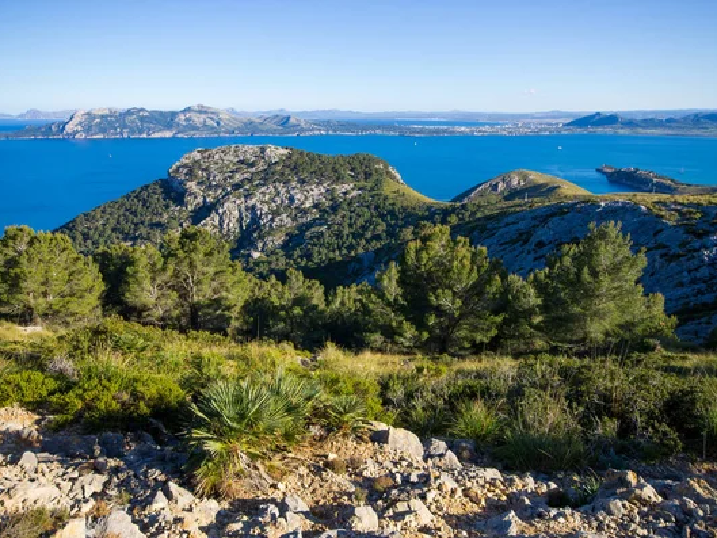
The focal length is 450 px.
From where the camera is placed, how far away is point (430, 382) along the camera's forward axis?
28.5ft

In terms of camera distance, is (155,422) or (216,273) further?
(216,273)

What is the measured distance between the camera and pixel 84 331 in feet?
36.1

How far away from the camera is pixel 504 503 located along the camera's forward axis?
4916 mm

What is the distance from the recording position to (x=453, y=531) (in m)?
4.35

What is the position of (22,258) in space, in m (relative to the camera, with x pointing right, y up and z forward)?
(-18.27, 0.58, 24.83)

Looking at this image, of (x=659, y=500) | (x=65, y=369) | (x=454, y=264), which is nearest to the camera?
(x=659, y=500)

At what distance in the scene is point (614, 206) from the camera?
173 ft

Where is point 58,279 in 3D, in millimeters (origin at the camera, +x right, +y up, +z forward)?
(-17220, -636, 26246)

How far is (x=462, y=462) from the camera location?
19.6 feet

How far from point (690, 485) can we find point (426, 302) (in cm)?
1559

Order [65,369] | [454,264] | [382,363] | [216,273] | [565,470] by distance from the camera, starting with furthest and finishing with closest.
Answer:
[216,273] → [454,264] → [382,363] → [65,369] → [565,470]

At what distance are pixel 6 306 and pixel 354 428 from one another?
27.6 meters

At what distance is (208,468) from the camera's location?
4.82m

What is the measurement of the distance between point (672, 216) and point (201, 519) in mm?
51896

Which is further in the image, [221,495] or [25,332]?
[25,332]

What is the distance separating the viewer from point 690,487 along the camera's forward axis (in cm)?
480

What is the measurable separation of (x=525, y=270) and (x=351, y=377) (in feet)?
145

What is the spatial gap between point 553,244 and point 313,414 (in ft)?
170

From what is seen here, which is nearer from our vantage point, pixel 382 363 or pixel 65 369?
pixel 65 369

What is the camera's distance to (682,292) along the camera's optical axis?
1272 inches

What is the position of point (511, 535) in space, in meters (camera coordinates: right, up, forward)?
(1.40, -2.43, 4.12)

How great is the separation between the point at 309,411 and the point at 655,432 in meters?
4.76
